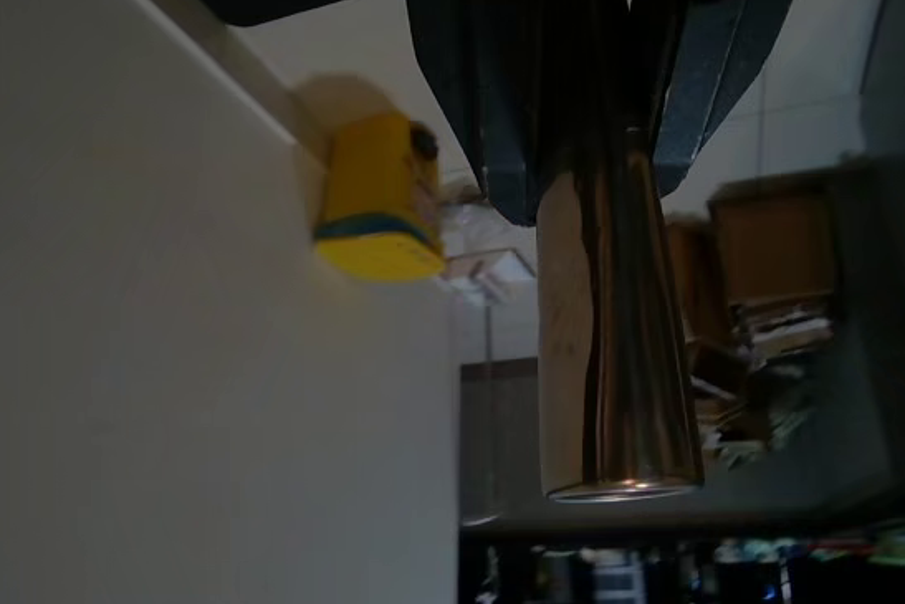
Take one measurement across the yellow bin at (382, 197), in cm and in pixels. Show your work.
Physical span ≈ 19.9 cm
Edges: (324, 201), (438, 194)
Apparent span = √((438 − 324)² + (201 − 194)²) = 114 px
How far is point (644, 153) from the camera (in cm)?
7.6
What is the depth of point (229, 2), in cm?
89.8
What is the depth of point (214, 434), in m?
0.844
